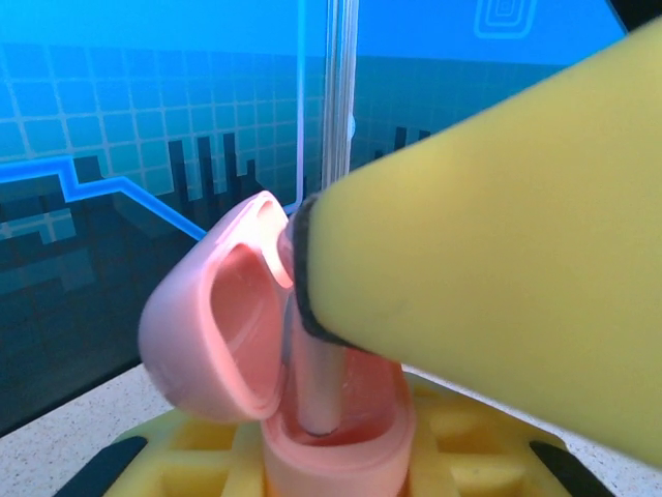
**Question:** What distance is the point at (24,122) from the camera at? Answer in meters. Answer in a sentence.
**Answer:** Relative to the camera, the point at (24,122) sits at a depth of 0.393 m.

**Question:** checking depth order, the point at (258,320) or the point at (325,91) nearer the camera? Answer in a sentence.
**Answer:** Comparing how far the point at (258,320) and the point at (325,91) are from the camera, the nearer is the point at (258,320).

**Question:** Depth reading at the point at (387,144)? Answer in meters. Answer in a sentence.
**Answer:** The camera is separated from the point at (387,144) by 0.700 m.

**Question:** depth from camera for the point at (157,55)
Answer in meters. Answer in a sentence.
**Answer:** Looking through the camera, the point at (157,55) is about 0.473 m away.

